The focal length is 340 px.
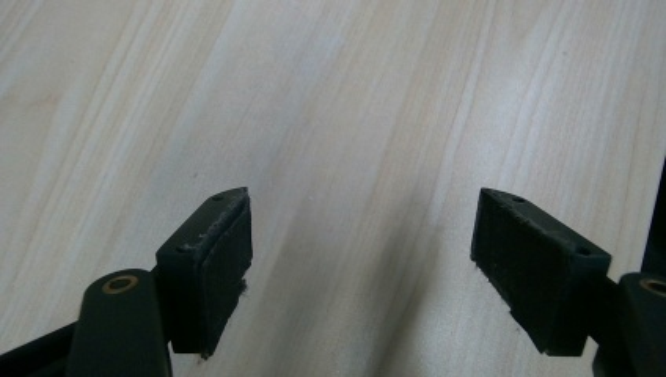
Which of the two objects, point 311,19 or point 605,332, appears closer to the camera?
point 605,332

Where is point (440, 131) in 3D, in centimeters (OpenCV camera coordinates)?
(4.3, -2.3, 13.7)

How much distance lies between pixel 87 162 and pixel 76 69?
0.040 meters

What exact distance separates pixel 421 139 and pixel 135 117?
0.377 ft

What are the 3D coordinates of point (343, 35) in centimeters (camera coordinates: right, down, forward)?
(0.4, -6.4, 14.3)

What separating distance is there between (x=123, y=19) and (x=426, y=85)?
13.0cm

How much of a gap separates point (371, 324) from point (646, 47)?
0.533 ft

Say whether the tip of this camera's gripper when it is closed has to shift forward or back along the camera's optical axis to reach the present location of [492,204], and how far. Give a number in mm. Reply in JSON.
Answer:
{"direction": "back", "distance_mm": 24}

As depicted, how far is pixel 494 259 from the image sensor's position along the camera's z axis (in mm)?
88

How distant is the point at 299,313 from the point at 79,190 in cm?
9.7

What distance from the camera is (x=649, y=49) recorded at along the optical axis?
144mm

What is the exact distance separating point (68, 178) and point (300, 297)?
0.102 metres

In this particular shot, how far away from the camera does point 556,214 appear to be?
0.433ft

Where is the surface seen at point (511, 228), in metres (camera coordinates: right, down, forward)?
(0.043, 0.010, 0.082)

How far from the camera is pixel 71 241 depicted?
5.05 inches

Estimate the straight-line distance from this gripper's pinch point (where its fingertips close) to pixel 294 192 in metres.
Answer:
0.032

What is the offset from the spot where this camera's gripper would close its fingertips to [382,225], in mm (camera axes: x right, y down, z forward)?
(9, 7, 17)

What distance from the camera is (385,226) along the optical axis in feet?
0.429

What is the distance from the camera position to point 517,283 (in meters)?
0.080

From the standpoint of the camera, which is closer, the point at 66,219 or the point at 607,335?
the point at 607,335

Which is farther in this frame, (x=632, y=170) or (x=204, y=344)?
(x=632, y=170)

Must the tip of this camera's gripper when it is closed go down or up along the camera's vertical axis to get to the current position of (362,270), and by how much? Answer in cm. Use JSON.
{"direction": "down", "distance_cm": 2.3}

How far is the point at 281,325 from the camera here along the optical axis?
0.125 m

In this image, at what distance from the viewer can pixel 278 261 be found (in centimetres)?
12.8

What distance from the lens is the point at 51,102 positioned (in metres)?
0.137
